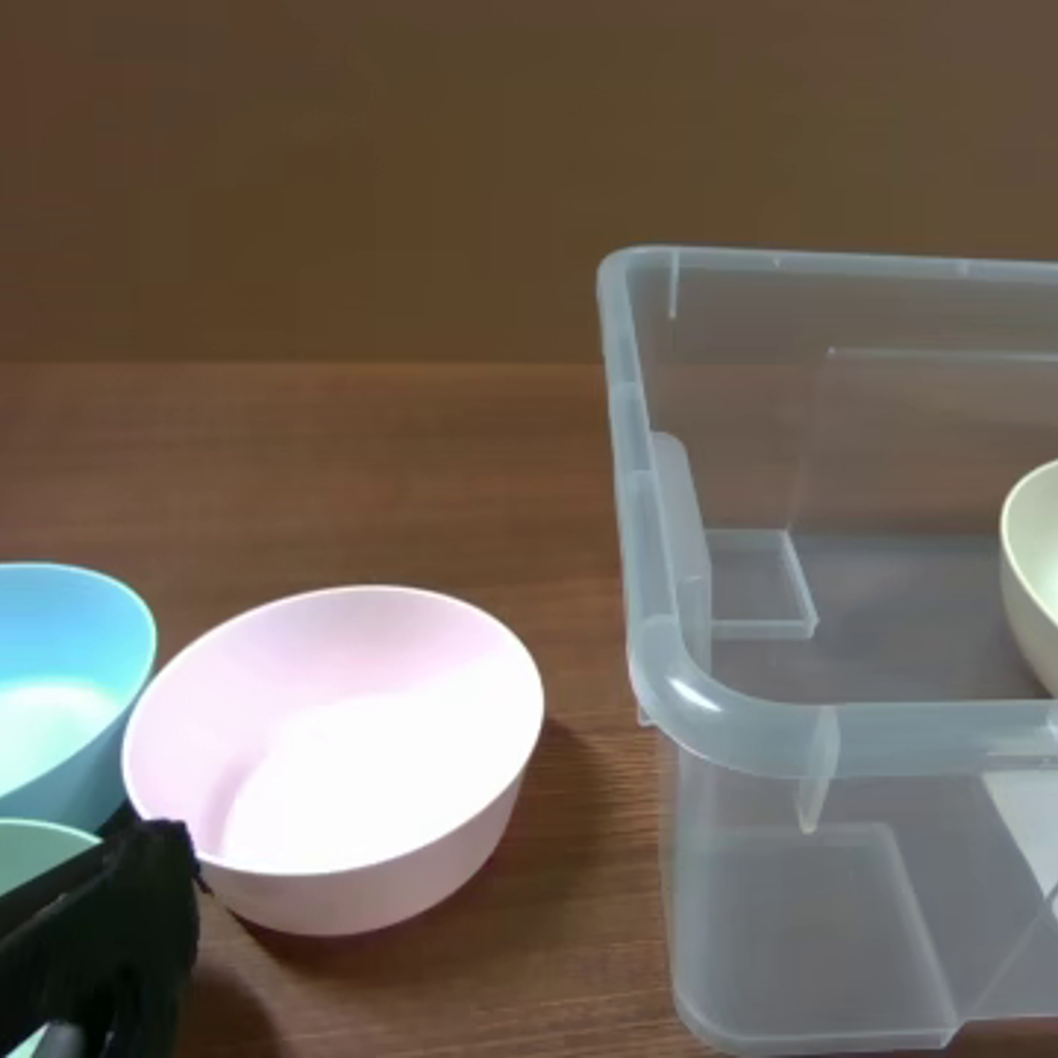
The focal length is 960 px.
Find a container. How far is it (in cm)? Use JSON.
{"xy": [903, 803], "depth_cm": 18.5}
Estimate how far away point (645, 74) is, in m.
0.53
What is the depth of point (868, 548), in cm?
44.7
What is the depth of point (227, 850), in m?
0.29
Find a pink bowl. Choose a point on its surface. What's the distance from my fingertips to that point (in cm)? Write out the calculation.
Where the fingertips would meet: pixel (650, 869), depth ~ 9.5 cm
Pink bowl: pixel (336, 724), depth ~ 33.0 cm
Forward = object depth - fingertip depth = 33.0 - 9.5 = 23.5 cm
Right of the fingertips ~ -11.1 cm
Down from the fingertips ~ 3.3 cm
Total distance = sqrt(forward**2 + right**2 + down**2) = sqrt(23.5**2 + (-11.1)**2 + 3.3**2) = 26.2 cm
